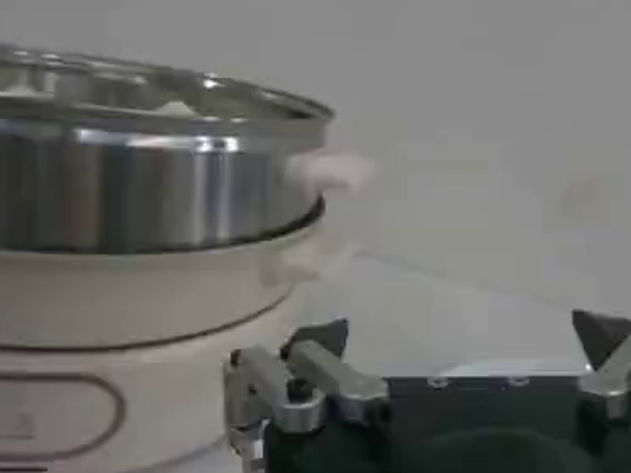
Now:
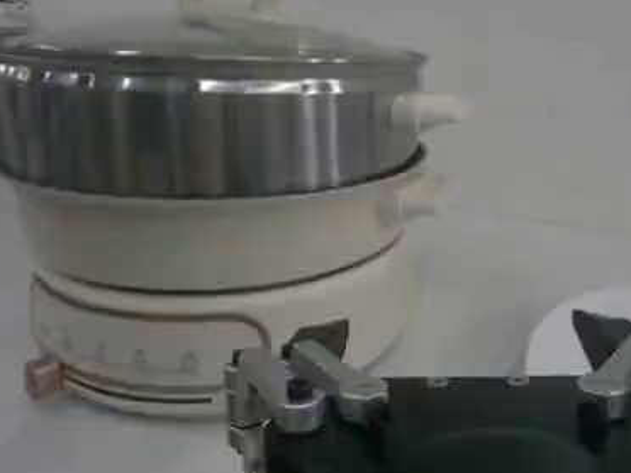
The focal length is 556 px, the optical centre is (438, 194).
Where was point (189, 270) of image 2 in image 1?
[40, 326]
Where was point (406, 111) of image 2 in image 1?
[300, 172]
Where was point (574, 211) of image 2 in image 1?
[480, 270]
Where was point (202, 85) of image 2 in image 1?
[79, 134]
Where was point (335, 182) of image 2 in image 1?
[220, 240]
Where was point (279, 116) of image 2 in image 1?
[166, 171]
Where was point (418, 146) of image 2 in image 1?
[313, 208]
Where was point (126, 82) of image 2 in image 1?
out of view
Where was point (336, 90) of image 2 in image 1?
[232, 148]
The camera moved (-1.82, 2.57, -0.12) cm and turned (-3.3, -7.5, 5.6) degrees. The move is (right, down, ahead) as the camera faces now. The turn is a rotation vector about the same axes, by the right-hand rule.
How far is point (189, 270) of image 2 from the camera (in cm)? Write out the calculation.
In image 1: (40, 326)
Lens distortion: too large to triangulate
Depth ≈ 30.5 cm
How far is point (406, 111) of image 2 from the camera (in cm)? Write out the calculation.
In image 1: (300, 172)
Lens distortion: small
Corrected for the turn = (300, 172) rotated by (3.3, 7.5, -5.6) degrees = (372, 151)
Shift in y = 151 - 111 = 40 px
Pixels from centre = 151 - 194 = -43 px
Depth = (focal length * move down - pixels from centre * move ahead) / shift = (556 * 2.57 - (-43) * (-0.12)) / 40 = (1428.92 - 5.16) / 40 = 1423.76 / 40 = 35.6 cm
